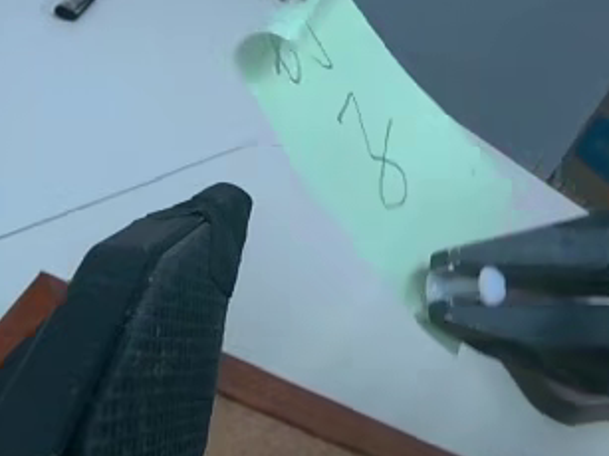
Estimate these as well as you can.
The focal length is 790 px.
Is the green note seen at (375, 137) nearer than 30 cm to the camera or not? Return a boolean. True
From the camera's point of view, which is nearer: the spot at (494, 342) or the spot at (290, 351)? The spot at (494, 342)
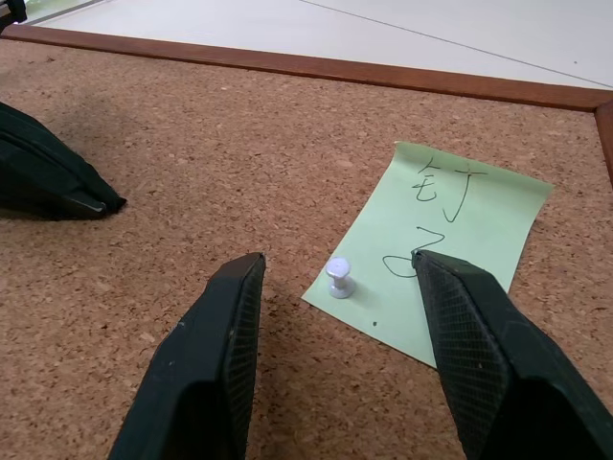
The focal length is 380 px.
Is the spot at (508, 73) nearer than 10 cm to the camera or not? Return a boolean. False
From the camera's point of view, which is nearer: the spot at (53, 249) or the white pushpin seen at (338, 278)? The white pushpin seen at (338, 278)
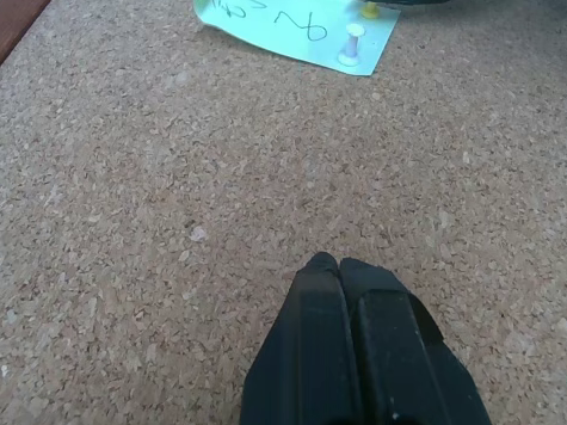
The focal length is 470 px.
Is the spot at (183, 307) nearer than 20 cm to the camera or not? Return a boolean. True
From the camera's point of view, which is nearer: the spot at (65, 412) or the yellow pushpin seen at (371, 7)? The spot at (65, 412)
